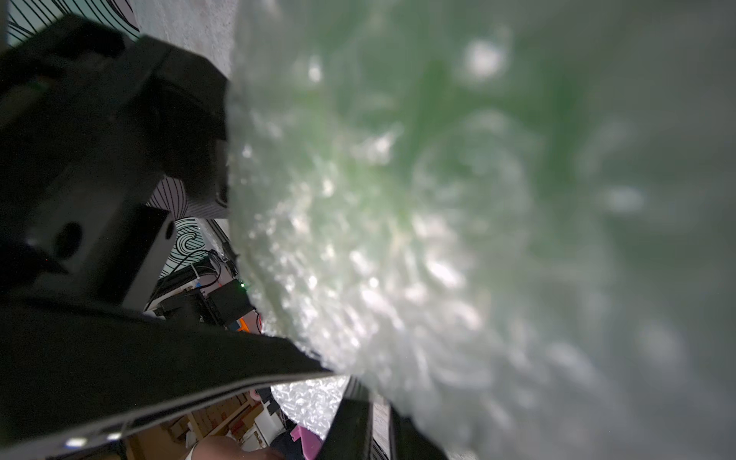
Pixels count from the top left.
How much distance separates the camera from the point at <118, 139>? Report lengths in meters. It's about 0.07 m away.
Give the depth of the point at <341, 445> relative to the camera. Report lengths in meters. Approximately 0.06 m.
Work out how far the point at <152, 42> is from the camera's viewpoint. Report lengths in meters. Roughly 0.08 m from the viewpoint.
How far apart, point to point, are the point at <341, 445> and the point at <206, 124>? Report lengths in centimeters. Just about 10 cm.
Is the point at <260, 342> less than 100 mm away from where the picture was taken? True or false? true
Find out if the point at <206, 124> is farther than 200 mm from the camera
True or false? false
